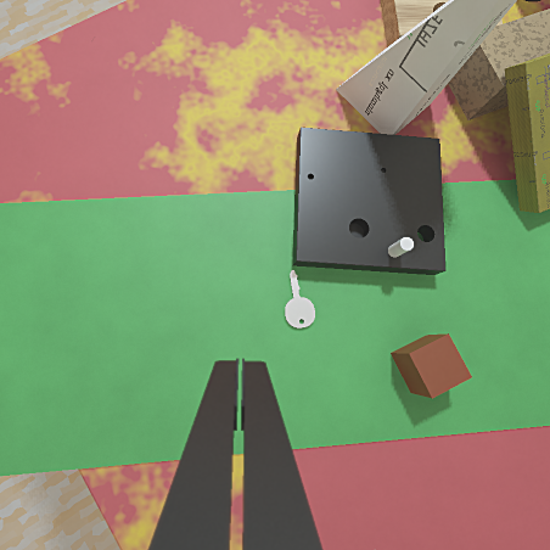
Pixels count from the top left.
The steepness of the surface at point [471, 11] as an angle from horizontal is 90°.
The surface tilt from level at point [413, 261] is 0°.
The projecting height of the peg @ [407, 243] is 2.3 cm.
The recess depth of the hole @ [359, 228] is 1.2 cm.
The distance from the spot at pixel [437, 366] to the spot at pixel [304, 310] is 10.0 cm.
